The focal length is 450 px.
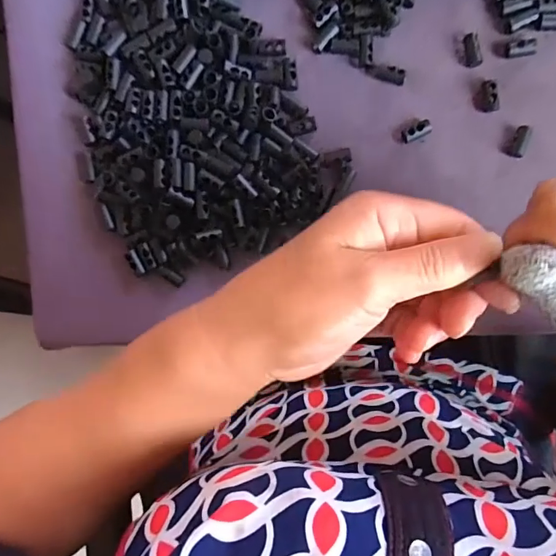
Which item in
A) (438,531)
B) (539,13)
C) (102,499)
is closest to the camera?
(438,531)

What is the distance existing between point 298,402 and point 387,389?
6.6 cm

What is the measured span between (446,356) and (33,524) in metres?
0.31

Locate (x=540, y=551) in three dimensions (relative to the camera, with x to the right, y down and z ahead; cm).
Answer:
(11.0, 11.4, 16.8)

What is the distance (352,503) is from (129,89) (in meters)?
0.28

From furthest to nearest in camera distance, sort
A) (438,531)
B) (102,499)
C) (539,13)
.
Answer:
(539,13) → (102,499) → (438,531)

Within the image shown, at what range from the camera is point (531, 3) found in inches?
11.87

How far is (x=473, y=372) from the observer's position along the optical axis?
36.7 centimetres

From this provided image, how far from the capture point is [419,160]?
12.20 inches

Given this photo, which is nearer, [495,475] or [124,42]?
[495,475]

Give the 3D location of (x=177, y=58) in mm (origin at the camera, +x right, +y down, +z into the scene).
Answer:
(-62, -135, 315)

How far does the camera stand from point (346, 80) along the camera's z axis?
31.7cm

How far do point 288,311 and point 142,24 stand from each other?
0.24 metres

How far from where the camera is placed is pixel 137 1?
32.4cm

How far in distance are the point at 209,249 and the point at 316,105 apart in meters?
0.12

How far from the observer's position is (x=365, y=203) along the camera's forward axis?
0.19 m

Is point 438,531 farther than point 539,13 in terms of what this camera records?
No

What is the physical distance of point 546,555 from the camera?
6.52 inches

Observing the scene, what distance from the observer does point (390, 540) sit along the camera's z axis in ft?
0.55

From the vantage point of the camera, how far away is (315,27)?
318 mm

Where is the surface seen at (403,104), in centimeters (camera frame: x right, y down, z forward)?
(8.4, -11.1, 31.3)

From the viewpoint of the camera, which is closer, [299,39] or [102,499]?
[102,499]

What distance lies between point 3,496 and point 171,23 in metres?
0.29
